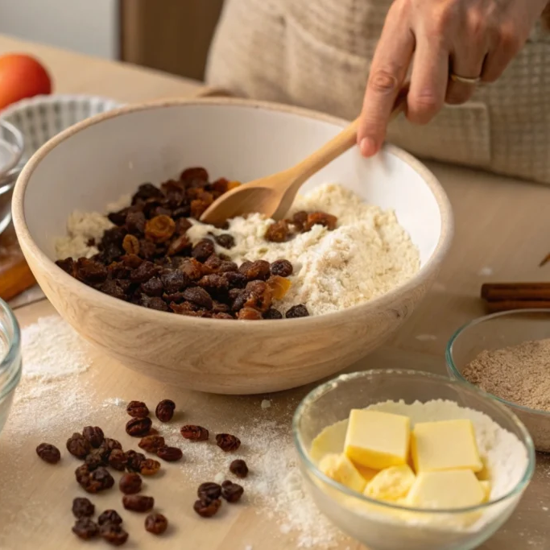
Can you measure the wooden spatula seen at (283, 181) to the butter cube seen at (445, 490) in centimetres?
Approx. 27.5 cm.
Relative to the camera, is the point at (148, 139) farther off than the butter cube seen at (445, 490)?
Yep.
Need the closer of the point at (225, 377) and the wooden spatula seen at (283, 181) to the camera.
The point at (225, 377).
